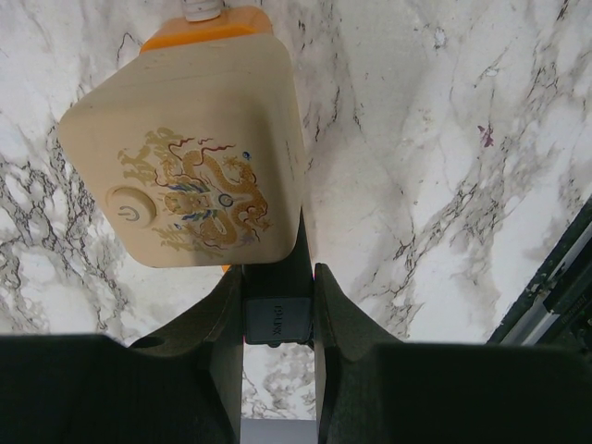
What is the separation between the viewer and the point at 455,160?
19.6cm

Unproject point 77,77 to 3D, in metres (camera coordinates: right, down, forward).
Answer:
(-0.104, -0.070, 0.167)

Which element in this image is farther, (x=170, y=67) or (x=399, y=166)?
(x=399, y=166)

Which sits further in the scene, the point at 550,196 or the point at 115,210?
the point at 550,196

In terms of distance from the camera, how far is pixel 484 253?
0.794 feet

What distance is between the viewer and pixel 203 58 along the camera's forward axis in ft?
0.34

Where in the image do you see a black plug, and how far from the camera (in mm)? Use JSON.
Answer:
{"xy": [275, 310], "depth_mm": 131}

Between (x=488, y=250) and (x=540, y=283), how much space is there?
0.07 metres

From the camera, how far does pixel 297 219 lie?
119 mm

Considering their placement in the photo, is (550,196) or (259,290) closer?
(259,290)

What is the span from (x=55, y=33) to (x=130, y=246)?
11.2 cm

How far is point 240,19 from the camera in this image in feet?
0.43

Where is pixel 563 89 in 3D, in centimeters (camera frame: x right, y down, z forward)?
(12.6, -6.5, 17.0)

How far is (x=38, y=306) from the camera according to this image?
0.28m

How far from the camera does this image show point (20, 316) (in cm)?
29.1

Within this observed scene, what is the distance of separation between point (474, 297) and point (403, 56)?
0.19m

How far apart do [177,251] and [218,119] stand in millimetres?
47

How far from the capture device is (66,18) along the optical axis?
0.497 feet
